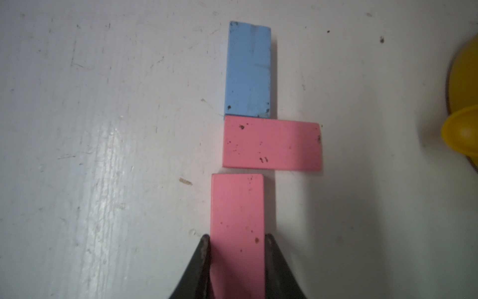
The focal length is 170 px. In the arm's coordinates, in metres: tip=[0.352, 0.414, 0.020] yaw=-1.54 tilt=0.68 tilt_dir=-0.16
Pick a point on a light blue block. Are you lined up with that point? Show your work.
Light blue block: at (248, 70)
Going straight down, the gripper lands at: (238, 243)
Gap right in the picture ≈ 0.003 m
Gap up in the picture ≈ 0.096 m
Picture right, in the arm's axes = (cos(yaw), sin(yaw)) = (cos(-1.54), sin(-1.54)) = (0.031, -1.000)
Picture up, in the arm's axes = (-sin(yaw), cos(yaw)) = (1.000, 0.031)
Move = gap right × picture right + gap up × picture up = 0.003 × (0.031, -1.000) + 0.096 × (1.000, 0.031) = (0.096, 0.000) m
New position = tip + move = (0.352, 0.414) + (0.096, 0.000) = (0.448, 0.414) m
Distance to move = √(0.096² + 0.000²) = 0.096 m
Lined up (within 0.02 m)? 0.096 ≥ 0.02, so no
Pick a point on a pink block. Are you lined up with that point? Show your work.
Pink block: at (271, 146)
Going straight down, the gripper lands at: (238, 243)
Gap right in the picture ≈ 0.018 m
Gap up in the picture ≈ 0.050 m
Picture right, in the arm's axes = (cos(yaw), sin(yaw)) = (cos(-1.54), sin(-1.54)) = (0.031, -1.000)
Picture up, in the arm's axes = (-sin(yaw), cos(yaw)) = (1.000, 0.031)
Move = gap right × picture right + gap up × picture up = 0.018 × (0.031, -1.000) + 0.050 × (1.000, 0.031) = (0.051, -0.016) m
New position = tip + move = (0.352, 0.414) + (0.051, -0.016) = (0.403, 0.398) m
Distance to move = √(0.051² + (-0.016)²) = 0.053 m
Lined up (within 0.02 m)? 0.053 ≥ 0.02, so no
